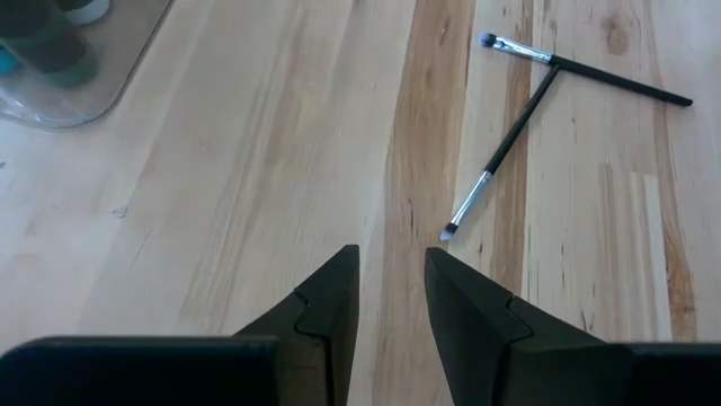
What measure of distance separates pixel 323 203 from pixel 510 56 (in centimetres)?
16.9

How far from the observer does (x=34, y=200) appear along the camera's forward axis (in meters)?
0.193

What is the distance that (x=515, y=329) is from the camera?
0.200ft

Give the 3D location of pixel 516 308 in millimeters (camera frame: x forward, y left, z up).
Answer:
(68, -29, -19)

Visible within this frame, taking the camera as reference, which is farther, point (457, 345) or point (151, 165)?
point (151, 165)

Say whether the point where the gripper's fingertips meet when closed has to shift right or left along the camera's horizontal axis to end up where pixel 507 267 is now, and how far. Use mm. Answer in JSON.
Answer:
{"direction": "right", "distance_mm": 71}

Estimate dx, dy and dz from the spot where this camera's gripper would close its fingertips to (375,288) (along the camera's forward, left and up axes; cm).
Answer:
(8.6, 0.3, -2.5)

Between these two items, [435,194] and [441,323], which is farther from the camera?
[435,194]

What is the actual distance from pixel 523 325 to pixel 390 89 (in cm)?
19.9

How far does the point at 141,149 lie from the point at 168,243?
0.059 m

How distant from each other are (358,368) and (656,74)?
28.9 cm

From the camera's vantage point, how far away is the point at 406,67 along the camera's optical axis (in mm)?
243

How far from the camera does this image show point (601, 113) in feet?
0.808

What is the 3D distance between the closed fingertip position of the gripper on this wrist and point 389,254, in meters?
0.093

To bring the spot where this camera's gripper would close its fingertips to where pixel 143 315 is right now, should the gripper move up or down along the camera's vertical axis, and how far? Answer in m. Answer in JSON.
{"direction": "down", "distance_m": 0.035}

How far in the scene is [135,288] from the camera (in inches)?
7.24

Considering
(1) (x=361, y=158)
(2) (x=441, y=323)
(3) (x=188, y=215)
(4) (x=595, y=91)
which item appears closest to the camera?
(2) (x=441, y=323)

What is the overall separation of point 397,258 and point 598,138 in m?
0.161

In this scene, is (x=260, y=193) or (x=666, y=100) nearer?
(x=260, y=193)

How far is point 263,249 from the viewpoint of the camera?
0.196 meters

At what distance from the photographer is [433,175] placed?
0.220 metres

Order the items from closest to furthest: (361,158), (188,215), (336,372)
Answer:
(336,372)
(188,215)
(361,158)

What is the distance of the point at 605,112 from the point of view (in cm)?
24.7

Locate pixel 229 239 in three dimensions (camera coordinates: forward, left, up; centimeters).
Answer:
(19.6, 7.2, -1.8)

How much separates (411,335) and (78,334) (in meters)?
0.164

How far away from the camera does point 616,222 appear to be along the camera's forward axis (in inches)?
8.70

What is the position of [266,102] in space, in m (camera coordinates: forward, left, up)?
(0.225, 0.060, 0.064)
